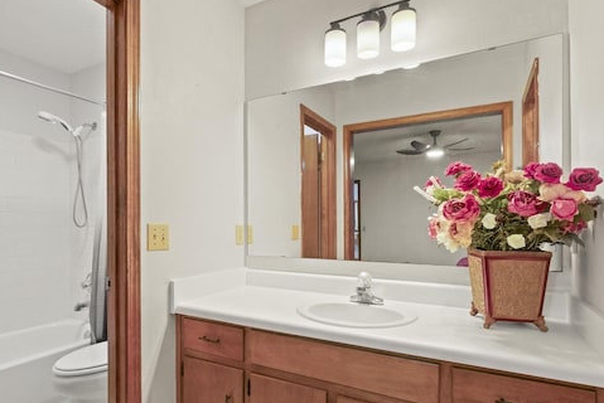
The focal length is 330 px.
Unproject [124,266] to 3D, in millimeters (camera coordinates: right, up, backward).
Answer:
(-734, -270, -1327)

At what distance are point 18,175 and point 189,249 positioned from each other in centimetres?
192

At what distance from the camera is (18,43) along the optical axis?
237 centimetres

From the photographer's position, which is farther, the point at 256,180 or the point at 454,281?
the point at 256,180

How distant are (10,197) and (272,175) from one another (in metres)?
2.09

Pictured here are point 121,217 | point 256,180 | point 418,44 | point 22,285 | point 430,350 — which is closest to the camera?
point 430,350

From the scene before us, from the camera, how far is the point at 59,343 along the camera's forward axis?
100 inches

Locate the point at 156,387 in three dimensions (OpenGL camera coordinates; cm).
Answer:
(-65, -84, -142)

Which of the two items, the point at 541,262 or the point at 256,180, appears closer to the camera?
the point at 541,262

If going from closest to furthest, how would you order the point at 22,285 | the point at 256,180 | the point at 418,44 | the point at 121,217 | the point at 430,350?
1. the point at 430,350
2. the point at 121,217
3. the point at 418,44
4. the point at 256,180
5. the point at 22,285

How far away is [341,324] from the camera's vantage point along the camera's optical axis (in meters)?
1.18

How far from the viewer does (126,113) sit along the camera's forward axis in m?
1.36

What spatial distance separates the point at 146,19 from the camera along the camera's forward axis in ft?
4.87

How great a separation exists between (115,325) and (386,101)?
1.64 m

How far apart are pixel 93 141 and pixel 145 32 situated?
1665 mm

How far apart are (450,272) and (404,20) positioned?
1.21 m

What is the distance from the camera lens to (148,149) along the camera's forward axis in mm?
1442

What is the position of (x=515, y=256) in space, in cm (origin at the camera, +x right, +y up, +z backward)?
(71, -19, -115)

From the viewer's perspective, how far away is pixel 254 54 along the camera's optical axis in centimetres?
210

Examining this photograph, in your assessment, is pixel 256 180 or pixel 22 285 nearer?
pixel 256 180

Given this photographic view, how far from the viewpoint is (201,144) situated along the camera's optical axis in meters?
1.74

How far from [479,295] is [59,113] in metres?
3.27

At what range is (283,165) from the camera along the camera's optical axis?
79.3 inches
